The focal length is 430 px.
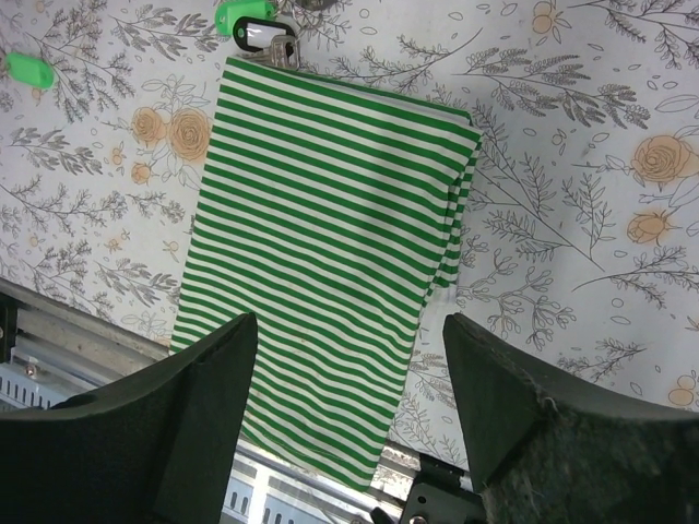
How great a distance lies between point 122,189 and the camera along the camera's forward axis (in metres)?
0.36

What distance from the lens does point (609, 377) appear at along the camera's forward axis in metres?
0.27

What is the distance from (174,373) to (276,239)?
9.08 inches

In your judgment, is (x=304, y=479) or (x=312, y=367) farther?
(x=304, y=479)

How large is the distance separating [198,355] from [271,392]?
0.820 feet

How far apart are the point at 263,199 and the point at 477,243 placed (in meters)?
0.15

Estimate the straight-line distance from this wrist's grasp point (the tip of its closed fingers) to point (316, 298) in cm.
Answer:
16.6

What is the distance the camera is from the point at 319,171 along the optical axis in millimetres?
296

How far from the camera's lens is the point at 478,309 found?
0.944 feet

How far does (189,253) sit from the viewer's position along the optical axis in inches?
13.22

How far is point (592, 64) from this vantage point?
0.24m

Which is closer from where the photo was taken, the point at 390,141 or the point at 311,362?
the point at 390,141

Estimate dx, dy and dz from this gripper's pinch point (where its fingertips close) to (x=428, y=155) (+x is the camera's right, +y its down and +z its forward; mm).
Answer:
(47, -88, 115)

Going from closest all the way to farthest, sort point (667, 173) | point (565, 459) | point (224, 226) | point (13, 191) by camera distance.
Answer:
point (565, 459)
point (667, 173)
point (224, 226)
point (13, 191)

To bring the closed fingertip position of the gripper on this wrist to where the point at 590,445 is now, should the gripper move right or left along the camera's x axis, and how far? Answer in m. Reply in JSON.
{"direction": "right", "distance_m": 0.033}

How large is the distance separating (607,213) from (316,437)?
25.3 centimetres

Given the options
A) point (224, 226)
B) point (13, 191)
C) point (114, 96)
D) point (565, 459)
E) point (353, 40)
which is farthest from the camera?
point (13, 191)

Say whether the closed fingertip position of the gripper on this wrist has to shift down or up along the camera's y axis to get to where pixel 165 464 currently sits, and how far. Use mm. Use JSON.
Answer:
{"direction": "down", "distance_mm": 17}

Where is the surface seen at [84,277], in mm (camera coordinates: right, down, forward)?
(-246, 10, 387)

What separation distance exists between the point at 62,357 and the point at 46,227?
127mm

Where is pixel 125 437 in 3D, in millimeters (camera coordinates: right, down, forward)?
(-34, 26, 64)

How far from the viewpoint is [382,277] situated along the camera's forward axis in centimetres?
28.9

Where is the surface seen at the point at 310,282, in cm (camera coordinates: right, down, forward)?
(-3.1, 1.1, 31.3)

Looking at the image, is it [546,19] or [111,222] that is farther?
[111,222]

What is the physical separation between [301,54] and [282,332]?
201 millimetres

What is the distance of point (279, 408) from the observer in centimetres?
33.5

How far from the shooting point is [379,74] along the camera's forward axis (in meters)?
0.28
